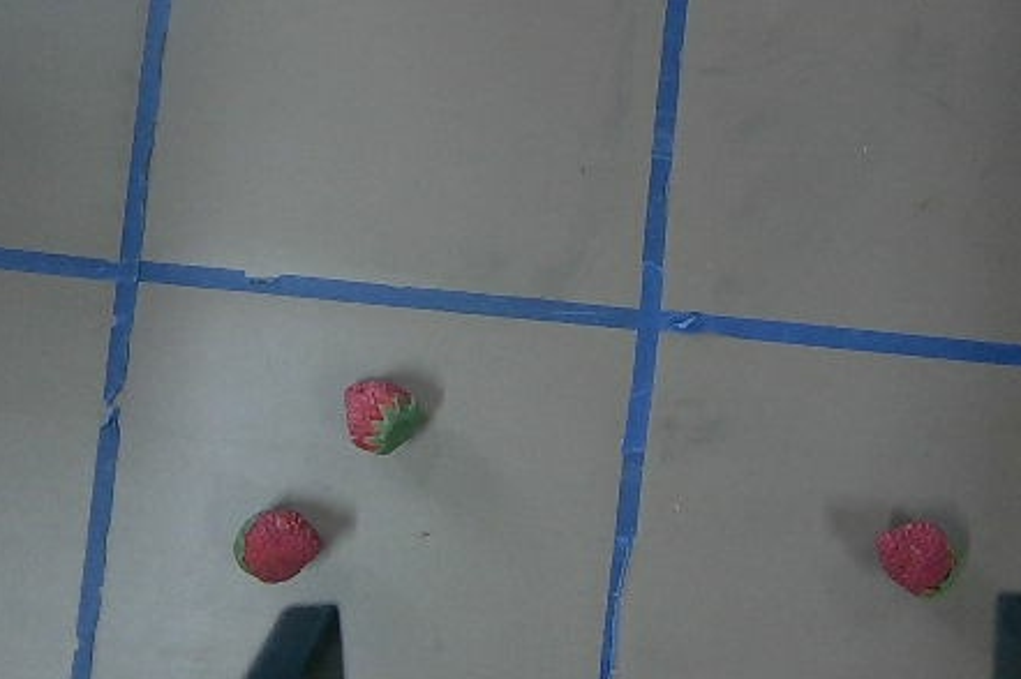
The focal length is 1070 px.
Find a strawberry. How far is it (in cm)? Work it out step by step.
Location: (278, 541)
Endpoints: (247, 572), (301, 518)
Size in pixels = √((301 - 247)² + (572 - 518)²) = 76 px
Physical size ≈ 3.2 cm
Depth = focal length · physical size / size in pixels = 1070 · 3.2 / 76 = 45.1 cm
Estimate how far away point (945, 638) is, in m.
0.502
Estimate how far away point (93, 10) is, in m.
0.501
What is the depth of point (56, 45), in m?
0.501
